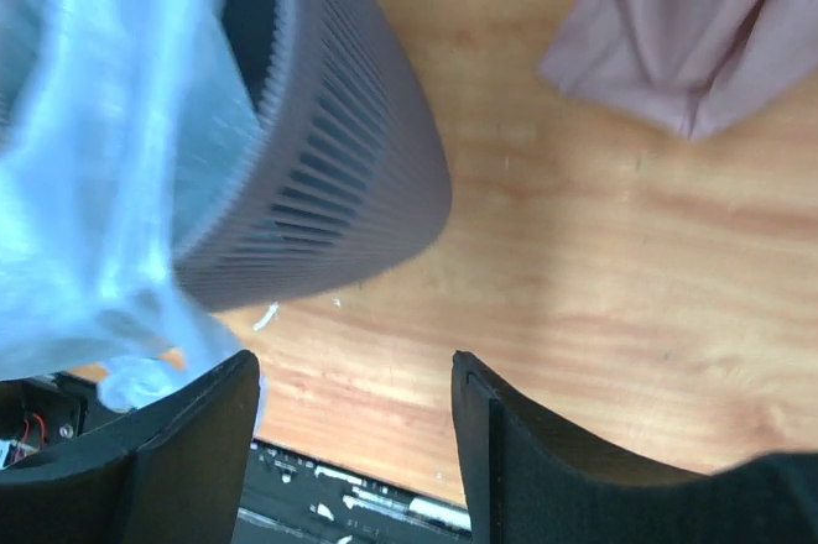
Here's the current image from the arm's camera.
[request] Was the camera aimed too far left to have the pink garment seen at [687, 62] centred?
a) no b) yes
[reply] b
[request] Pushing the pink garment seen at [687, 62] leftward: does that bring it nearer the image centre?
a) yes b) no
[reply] a
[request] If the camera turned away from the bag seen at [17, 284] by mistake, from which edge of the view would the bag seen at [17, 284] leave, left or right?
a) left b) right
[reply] a
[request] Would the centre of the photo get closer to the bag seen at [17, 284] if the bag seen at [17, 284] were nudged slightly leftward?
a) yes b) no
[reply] b
